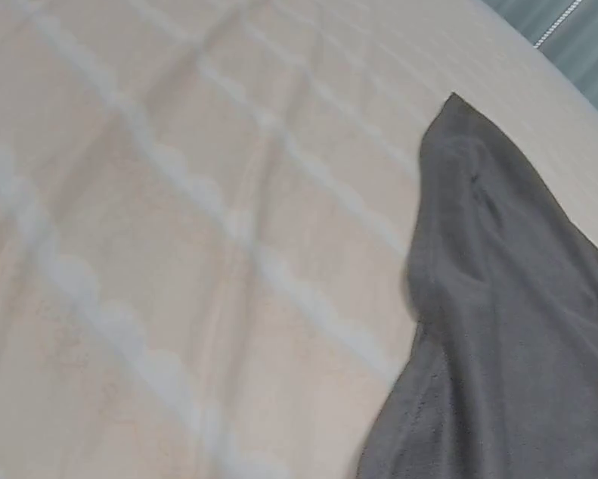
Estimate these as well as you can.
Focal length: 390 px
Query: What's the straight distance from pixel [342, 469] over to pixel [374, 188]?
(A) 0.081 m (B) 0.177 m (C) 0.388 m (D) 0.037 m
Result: B
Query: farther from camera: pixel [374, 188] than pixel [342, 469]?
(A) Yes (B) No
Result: A
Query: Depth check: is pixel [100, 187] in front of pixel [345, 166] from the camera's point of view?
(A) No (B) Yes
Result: B
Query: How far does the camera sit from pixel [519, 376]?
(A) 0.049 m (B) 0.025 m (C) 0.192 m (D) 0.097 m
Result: C
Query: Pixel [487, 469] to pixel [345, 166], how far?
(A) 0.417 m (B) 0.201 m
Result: B
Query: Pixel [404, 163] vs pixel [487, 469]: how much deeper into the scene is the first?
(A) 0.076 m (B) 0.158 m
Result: B
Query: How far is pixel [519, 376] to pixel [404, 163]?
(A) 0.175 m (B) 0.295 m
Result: A
